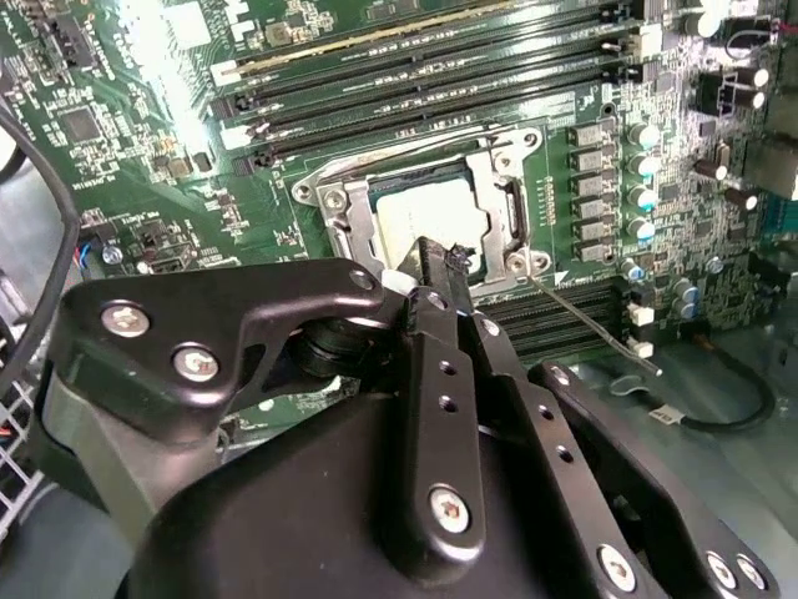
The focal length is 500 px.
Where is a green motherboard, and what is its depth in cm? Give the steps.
Position in the image: (569, 140)
Endpoints: (65, 180), (773, 180)
Size in pixels = 773 - 65 = 708 px
Actual size ~ 28.4 cm
Depth = focal length * actual size / size in pixels = 500 * 28.4 / 708 = 20.1 cm
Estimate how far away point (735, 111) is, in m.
0.197
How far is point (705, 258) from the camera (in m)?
0.229
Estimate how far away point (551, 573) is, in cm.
6.8
